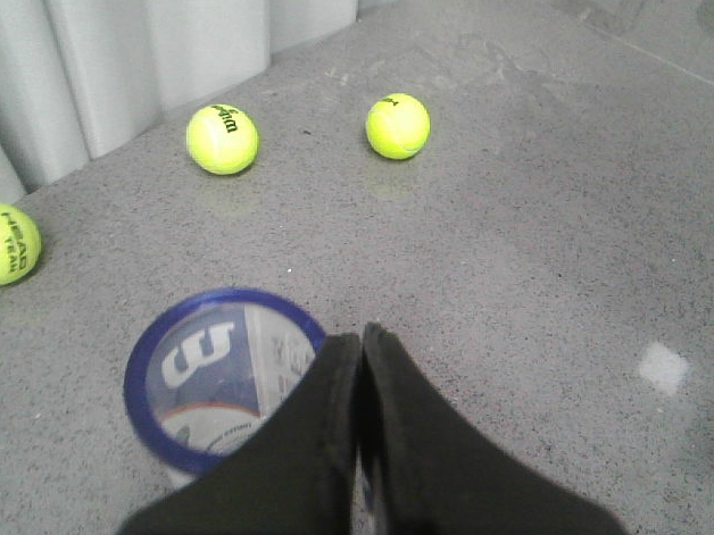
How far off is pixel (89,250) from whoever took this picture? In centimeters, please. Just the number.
49.9
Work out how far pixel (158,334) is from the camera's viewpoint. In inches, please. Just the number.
8.9
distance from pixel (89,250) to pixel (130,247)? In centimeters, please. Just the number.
3.4
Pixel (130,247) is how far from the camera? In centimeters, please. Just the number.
50.4
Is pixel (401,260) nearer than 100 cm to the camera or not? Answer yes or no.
Yes
